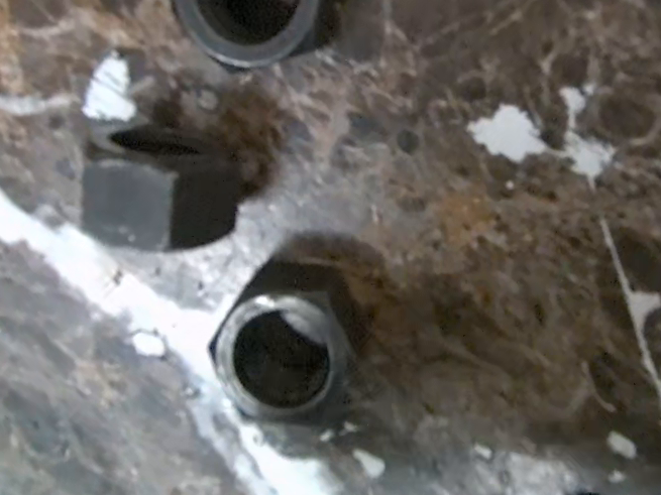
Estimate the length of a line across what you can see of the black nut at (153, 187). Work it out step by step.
Real size ≈ 2.1 cm
Opposite edges: (82, 186), (241, 190)
Size in pixels = √((241 − 82)² + (190 − 186)²) = 159 px
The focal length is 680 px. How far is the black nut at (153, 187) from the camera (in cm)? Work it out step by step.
Distance = focal length × real size / size in pixels = 680 × 2.1 / 159 = 9.0 cm
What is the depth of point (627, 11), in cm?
10.0
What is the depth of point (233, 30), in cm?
9.7
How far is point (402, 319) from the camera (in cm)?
11.1
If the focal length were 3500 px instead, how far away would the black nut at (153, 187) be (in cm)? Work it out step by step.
Distance = focal length × real size / size in pixels = 3500 × 2.1 / 159 = 46.2 cm
